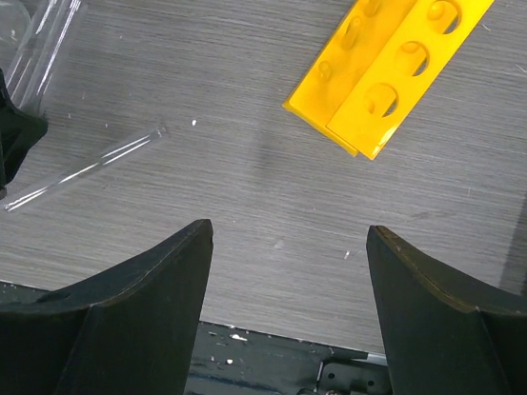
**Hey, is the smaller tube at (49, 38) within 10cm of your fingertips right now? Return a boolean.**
False

